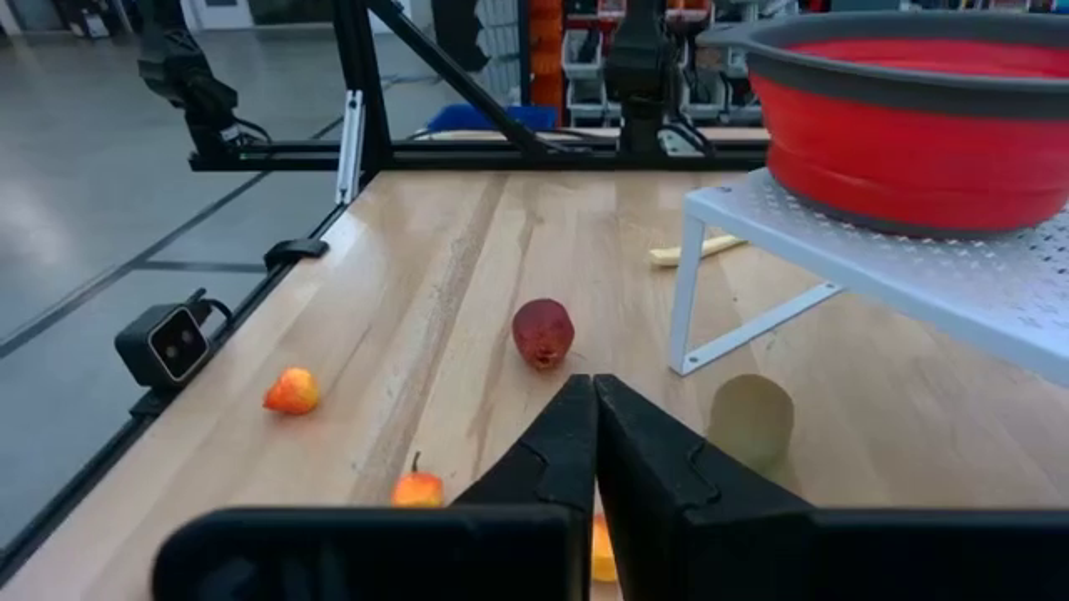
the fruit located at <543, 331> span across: 0.04 metres
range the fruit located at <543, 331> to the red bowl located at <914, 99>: 0.25 metres
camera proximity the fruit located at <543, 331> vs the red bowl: the red bowl
